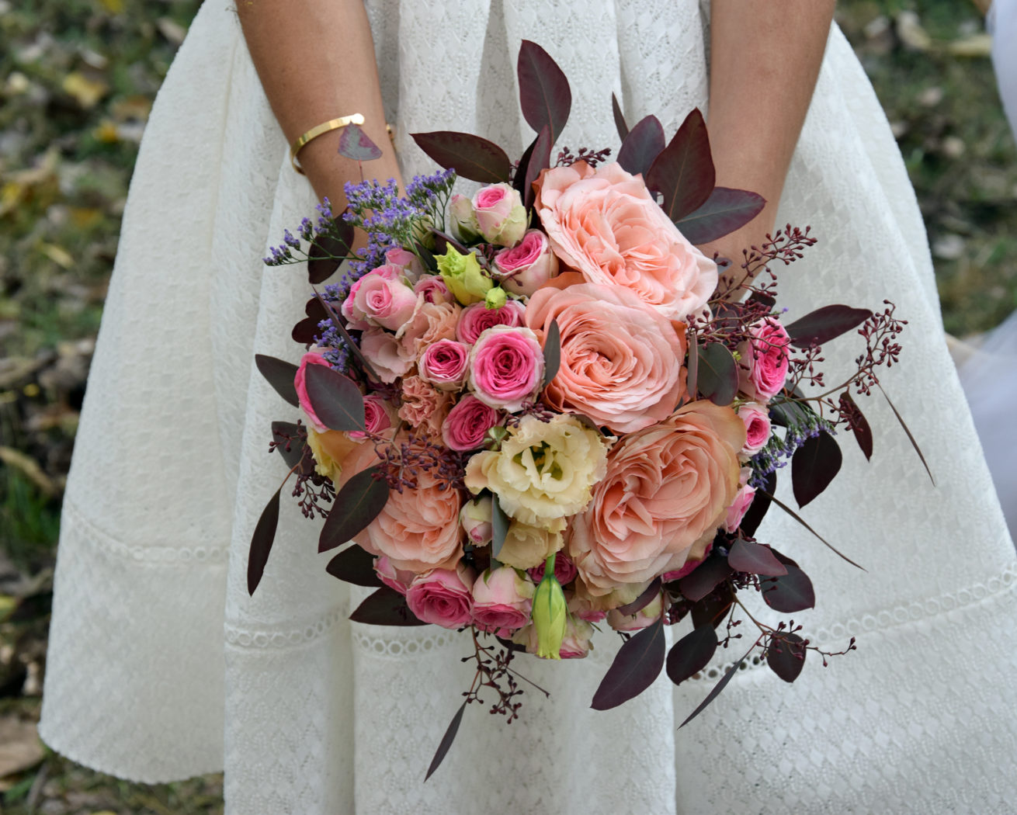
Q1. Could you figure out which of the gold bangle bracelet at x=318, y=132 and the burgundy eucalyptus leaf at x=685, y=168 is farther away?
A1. The gold bangle bracelet

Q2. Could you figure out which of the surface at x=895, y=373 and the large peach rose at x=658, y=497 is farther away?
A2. The surface at x=895, y=373

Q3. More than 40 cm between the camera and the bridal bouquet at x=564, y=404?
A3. Yes

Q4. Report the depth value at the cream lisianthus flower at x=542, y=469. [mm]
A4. 638 mm

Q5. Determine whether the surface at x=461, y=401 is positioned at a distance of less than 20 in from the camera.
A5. No

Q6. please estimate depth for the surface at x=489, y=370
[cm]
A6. 62.6 cm

